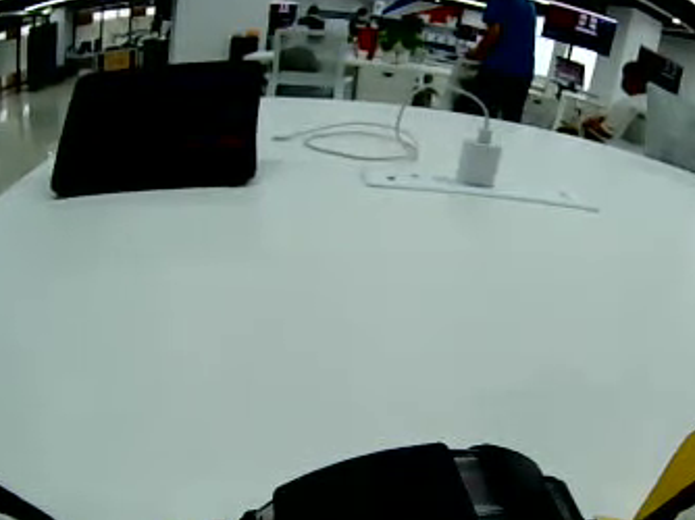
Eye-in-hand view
Prompt: How far back from the lens is point 648,130? (in centimetres)
Response: About 123.3 cm.

Prompt: the depth at point 683,425? (in centimetres)
Response: It's 18.6 cm away.

Prompt: What's the extra depth of point 227,437 beyond point 687,491? (in centimetres)
Response: Roughly 5.9 cm farther from the camera.

Prompt: What distance separates point 396,82 from the camera? (in centimetres)
Response: 326.2 cm, roughly.

Prompt: Say the depth of point 450,427. (in centimetres)
Response: 18.9 cm from the camera.

Prompt: From the camera, how far is point 375,132? (in centimetres)
Response: 71.3 cm from the camera.

Prompt: How much is the distance from point 683,425 to point 450,427? (in centimetres)
Response: Just about 14.4 cm.

